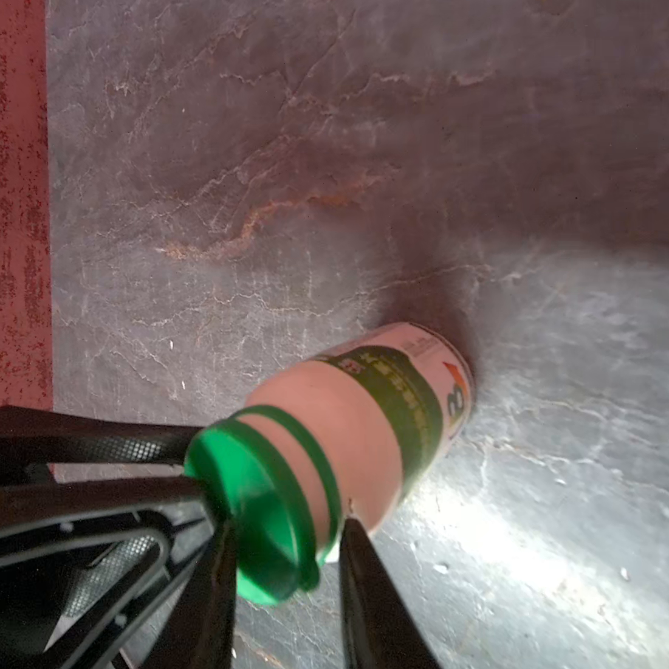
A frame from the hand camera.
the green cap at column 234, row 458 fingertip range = 22 mm
